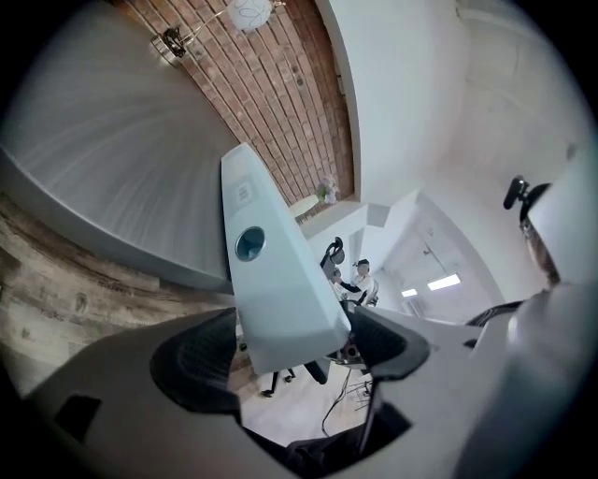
**Tell me the distance from the viewpoint to pixel (359, 195). Report lengths in centimetres.**
about 127 centimetres

**How far away does pixel (378, 154) sit from the point where this was shot in centimetres?**
about 92 centimetres

**Does pixel (405, 263) sit beyond the 800 centimetres mark from the camera? Return a boolean.**
false

**How far off is pixel (396, 213) from whoever took this picture in centimetres?**
about 137 centimetres

